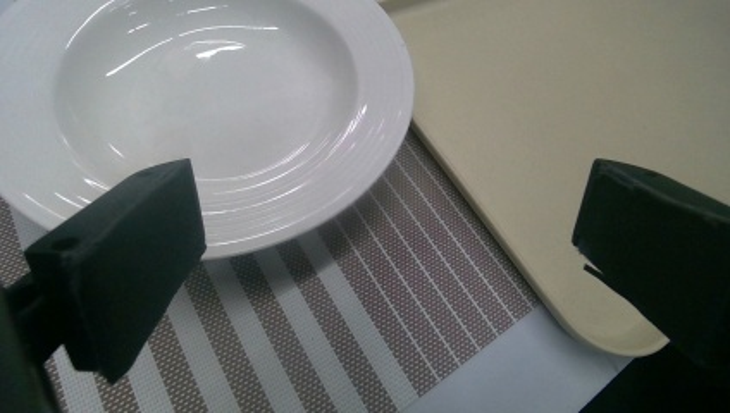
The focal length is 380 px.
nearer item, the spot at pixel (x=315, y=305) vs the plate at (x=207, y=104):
The spot at pixel (x=315, y=305).
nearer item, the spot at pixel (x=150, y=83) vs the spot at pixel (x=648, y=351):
The spot at pixel (x=648, y=351).
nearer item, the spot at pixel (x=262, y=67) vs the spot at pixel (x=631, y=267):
The spot at pixel (x=631, y=267).
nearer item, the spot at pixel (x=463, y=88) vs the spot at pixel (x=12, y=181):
The spot at pixel (x=12, y=181).
